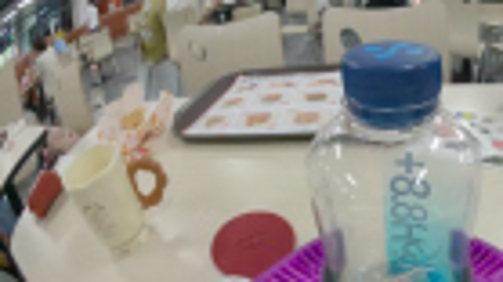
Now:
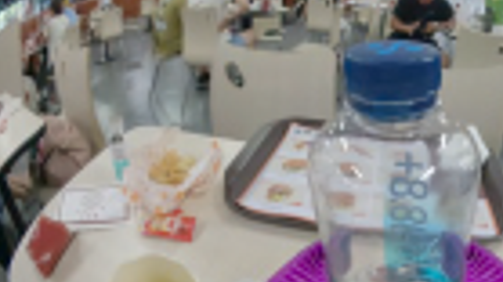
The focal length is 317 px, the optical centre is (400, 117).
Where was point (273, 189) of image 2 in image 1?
[212, 119]
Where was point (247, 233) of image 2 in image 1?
[185, 151]
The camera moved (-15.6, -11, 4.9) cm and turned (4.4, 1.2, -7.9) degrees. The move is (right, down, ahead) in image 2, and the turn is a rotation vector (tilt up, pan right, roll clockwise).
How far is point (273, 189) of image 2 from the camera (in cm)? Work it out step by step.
In image 1: (212, 119)
Lens distortion: too large to triangulate
Estimated depth ≈ 42.9 cm
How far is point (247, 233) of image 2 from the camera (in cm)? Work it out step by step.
In image 1: (185, 151)
Lens distortion: too large to triangulate
Estimated depth ≈ 34.8 cm
